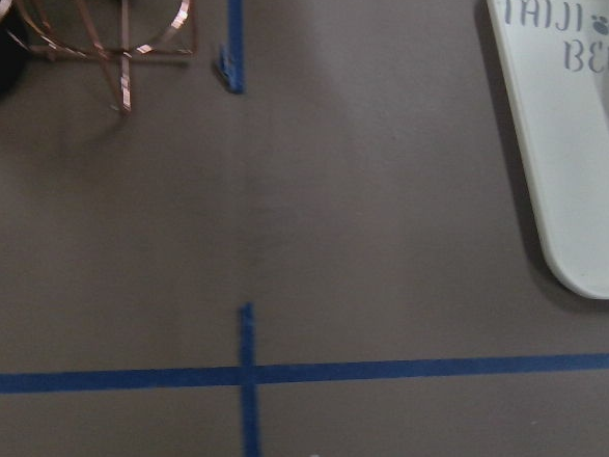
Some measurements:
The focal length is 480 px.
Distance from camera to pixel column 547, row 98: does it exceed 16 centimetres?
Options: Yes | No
Yes
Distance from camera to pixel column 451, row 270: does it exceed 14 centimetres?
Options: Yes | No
Yes
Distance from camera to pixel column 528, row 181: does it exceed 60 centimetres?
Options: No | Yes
No
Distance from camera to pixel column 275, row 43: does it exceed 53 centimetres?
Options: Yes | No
No
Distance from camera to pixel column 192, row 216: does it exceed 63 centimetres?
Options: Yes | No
No
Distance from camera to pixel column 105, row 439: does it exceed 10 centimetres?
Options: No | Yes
Yes
